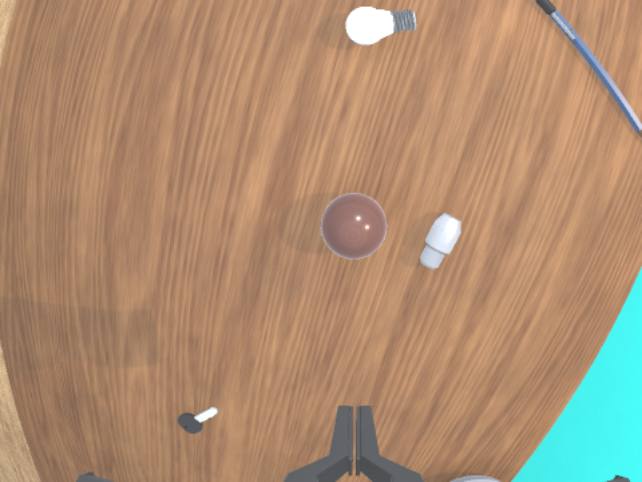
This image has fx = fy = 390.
Checking the key @ (195, 421) against the plug @ (440, 240), the one with less depth is the plug.
Taking depth into account, the ball @ (353, 225) and the key @ (195, 421) are 24.0 cm apart.
The pencil @ (594, 64) sits 19.8 cm from the camera.
The camera's distance to point (595, 328) comes out to 25.9 cm.
Comparing point (229, 300) and the bulb @ (377, 24), the more distant object is point (229, 300).
Along the camera's viewing axis, the ball @ (353, 225) is 21.5 cm out.
The straight-line distance between point (595, 328) and the bulb @ (377, 24) is 28.1 cm.
